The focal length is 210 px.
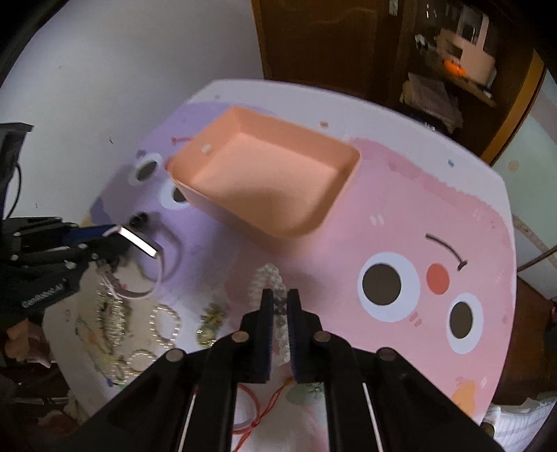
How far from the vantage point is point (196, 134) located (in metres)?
0.292

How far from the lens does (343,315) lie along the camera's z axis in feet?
0.568

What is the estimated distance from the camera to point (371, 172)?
23.4 centimetres

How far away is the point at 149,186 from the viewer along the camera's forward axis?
0.839 feet

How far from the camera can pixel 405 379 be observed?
50mm

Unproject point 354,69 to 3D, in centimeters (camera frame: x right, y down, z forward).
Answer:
(44.9, -101.8, 90.9)

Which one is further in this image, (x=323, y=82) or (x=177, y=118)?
(x=323, y=82)

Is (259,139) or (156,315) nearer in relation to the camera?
(156,315)

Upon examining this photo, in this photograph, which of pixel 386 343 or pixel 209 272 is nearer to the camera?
pixel 386 343

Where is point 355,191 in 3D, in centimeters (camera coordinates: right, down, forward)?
(8.6, -5.4, 22.4)

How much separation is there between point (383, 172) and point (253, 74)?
137.0 centimetres

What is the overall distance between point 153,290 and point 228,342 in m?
0.165

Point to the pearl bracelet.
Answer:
(274, 282)

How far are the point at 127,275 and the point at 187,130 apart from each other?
0.247m

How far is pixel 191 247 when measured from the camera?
0.693 feet

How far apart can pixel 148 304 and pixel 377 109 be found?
43.8 centimetres

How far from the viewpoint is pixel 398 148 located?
250 mm

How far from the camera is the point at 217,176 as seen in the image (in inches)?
9.67
